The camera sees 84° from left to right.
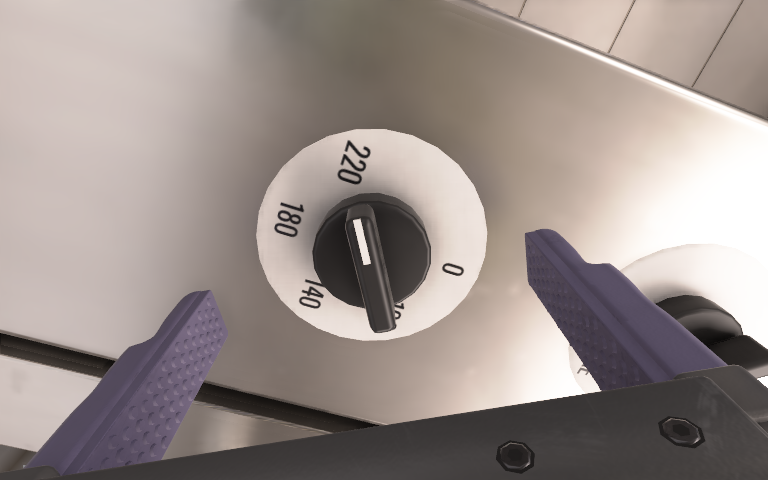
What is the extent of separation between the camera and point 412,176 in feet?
0.556

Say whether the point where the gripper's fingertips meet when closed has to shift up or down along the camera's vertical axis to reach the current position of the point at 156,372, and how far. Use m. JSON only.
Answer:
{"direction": "down", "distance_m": 0.019}

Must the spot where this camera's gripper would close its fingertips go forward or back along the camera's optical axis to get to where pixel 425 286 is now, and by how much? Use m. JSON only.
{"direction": "forward", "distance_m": 0.037}

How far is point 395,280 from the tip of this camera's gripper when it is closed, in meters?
0.023

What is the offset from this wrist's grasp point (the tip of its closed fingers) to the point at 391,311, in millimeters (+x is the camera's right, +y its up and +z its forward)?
(8, -11, 7)

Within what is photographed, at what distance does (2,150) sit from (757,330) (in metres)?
0.335

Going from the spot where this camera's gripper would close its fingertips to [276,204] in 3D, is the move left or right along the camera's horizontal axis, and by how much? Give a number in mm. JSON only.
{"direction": "left", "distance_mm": 39}

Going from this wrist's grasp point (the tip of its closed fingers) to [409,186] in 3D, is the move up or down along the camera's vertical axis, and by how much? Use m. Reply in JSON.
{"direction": "up", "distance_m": 0.038}

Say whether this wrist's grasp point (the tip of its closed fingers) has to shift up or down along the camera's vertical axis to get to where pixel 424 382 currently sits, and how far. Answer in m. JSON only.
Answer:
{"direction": "down", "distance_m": 0.055}

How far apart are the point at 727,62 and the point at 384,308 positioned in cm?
109.2

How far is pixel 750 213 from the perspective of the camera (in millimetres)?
178

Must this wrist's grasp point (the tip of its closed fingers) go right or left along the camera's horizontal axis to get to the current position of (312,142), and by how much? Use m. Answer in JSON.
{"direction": "left", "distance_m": 0.023}

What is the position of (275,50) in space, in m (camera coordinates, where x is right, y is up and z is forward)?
(-0.039, 0.068, 0.151)

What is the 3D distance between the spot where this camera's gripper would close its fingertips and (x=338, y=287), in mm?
26

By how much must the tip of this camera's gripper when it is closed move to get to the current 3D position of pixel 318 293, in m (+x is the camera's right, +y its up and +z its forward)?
(-0.024, -0.008, 0.038)

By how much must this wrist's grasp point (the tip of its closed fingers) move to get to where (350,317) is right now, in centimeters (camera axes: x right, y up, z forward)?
(-1.0, -1.9, 4.3)

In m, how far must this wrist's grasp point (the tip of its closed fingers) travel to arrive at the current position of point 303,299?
0.051

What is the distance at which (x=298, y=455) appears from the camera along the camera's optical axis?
0.200 feet

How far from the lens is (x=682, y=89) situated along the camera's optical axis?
0.525 feet

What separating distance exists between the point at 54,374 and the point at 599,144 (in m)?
0.262
